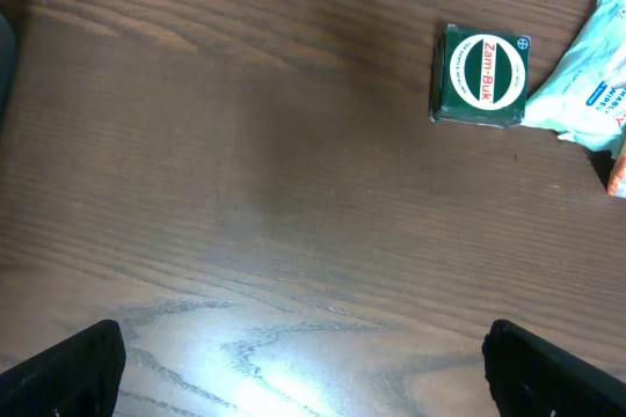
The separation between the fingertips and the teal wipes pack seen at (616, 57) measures 0.31m.
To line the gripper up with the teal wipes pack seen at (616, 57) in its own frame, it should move 0.22m right and 0.05m up.
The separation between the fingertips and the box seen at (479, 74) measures 0.24m.
